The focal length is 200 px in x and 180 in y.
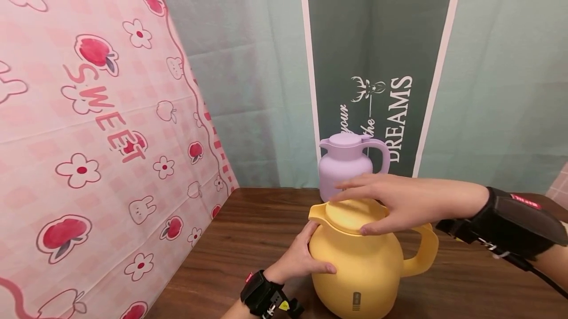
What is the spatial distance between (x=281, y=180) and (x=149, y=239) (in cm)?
46.8

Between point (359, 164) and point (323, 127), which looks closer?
point (359, 164)

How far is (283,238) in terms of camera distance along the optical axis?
1.916ft

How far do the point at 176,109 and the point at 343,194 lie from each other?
1.614 feet

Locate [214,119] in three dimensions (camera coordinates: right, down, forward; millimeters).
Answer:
(-219, -149, 682)

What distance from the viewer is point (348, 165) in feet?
1.894

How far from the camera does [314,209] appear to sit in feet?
1.153

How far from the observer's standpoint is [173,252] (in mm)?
547

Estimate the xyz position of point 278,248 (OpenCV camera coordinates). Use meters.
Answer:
(-0.004, 0.268, 0.558)

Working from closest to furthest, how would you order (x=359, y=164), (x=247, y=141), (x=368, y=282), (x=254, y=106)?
(x=368, y=282), (x=359, y=164), (x=254, y=106), (x=247, y=141)

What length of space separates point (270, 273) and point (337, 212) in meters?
0.174

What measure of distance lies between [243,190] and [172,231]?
1.093ft

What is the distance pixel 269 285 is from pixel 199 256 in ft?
1.042

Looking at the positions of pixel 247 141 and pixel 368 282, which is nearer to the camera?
pixel 368 282

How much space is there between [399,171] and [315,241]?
0.477 meters

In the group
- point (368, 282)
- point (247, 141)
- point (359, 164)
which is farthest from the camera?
point (247, 141)

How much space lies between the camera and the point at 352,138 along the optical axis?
0.576m

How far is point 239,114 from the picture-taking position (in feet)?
2.163

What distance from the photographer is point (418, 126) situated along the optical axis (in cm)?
59.3

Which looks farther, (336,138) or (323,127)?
(323,127)

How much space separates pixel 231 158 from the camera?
779 millimetres

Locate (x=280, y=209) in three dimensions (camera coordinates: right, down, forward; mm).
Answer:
(3, 190, 709)

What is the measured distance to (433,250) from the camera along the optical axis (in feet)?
1.032
